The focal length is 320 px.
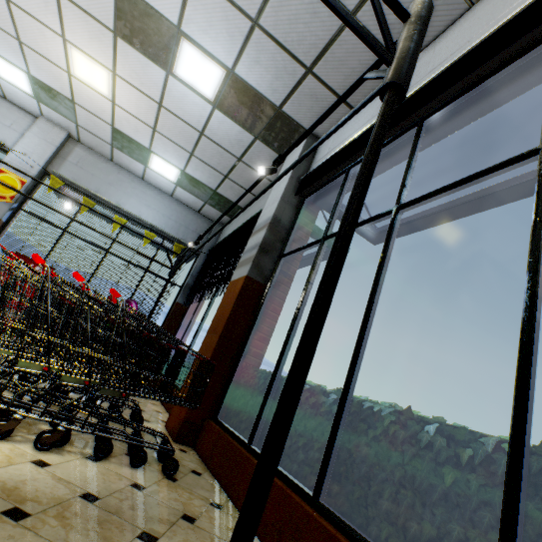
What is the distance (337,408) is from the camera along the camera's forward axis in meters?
2.22

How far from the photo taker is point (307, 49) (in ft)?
13.8

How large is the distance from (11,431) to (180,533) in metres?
1.30

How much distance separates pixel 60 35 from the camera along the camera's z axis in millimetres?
5606

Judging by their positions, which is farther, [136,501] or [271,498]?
[271,498]

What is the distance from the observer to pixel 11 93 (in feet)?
25.7

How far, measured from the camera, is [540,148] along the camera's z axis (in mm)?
1856

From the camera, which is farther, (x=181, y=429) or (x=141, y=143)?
(x=141, y=143)

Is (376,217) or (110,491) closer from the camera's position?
(110,491)

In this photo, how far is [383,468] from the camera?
1.86 m

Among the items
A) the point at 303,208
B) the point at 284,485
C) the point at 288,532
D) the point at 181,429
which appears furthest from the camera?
the point at 303,208

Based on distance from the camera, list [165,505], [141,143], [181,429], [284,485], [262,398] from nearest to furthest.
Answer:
[165,505], [284,485], [262,398], [181,429], [141,143]

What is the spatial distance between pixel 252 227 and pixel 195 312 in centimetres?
309

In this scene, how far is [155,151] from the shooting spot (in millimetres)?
7741

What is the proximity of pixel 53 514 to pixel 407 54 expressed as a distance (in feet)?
10.2

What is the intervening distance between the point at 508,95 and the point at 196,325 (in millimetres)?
80010

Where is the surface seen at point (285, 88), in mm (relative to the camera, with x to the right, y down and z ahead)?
(230, -2755, 4854)

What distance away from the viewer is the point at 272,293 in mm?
4614

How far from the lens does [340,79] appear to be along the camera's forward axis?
4.40 metres

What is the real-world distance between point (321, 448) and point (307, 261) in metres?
5.19

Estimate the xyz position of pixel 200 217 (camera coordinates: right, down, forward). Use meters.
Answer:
(-2.18, -1.66, 9.93)

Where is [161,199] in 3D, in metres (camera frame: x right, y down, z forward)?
(-3.22, -2.11, 9.48)

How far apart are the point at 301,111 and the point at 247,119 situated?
1.10 metres
